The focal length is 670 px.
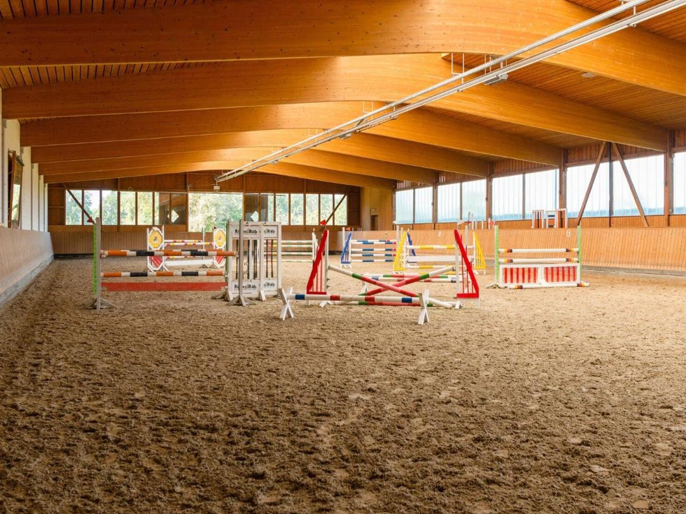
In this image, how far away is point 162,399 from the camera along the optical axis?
4634 millimetres

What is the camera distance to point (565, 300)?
11188 mm

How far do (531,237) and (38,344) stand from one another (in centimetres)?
1892

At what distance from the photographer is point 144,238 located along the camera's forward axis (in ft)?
123

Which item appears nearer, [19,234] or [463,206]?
[19,234]

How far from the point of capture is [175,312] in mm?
9799

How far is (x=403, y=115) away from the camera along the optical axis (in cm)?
2170

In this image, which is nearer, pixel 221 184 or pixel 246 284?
pixel 246 284

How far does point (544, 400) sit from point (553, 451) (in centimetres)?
105

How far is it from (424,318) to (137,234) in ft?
104

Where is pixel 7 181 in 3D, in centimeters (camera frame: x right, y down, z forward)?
(-753, -172, 1559)

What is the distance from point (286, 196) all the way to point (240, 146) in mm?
15650

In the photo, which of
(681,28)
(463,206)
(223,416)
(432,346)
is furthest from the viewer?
(463,206)

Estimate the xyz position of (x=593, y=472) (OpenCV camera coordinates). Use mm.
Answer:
(1160, 997, 3109)

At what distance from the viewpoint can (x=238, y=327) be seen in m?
8.19

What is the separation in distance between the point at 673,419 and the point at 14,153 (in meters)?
15.9

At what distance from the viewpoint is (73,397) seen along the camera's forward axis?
4.73 m

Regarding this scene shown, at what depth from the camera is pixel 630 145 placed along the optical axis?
21437mm

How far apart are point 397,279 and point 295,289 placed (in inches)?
80.5

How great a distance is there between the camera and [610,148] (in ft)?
75.8

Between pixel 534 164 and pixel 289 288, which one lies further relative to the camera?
pixel 534 164

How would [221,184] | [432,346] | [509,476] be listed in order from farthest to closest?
[221,184] → [432,346] → [509,476]

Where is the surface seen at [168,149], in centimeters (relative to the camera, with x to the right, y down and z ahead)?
(-615, -383, 2410)
